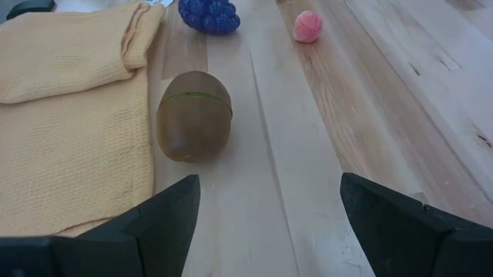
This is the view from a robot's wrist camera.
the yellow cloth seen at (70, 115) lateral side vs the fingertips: Left
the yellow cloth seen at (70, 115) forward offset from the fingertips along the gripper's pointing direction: 0.112 m
